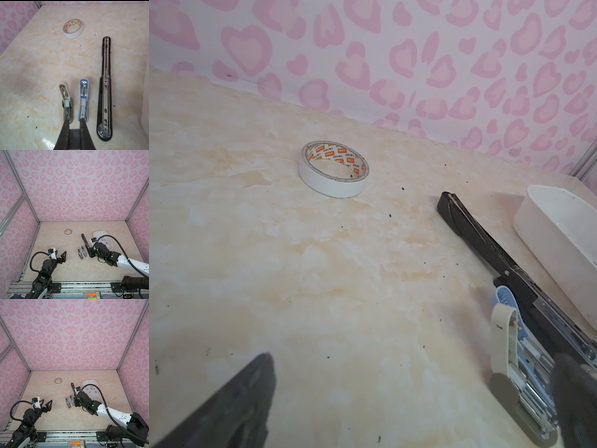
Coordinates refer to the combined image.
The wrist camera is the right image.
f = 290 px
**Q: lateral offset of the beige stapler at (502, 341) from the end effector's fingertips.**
Right by 8.2 centimeters.

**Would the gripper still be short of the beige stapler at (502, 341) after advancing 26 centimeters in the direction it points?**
No.

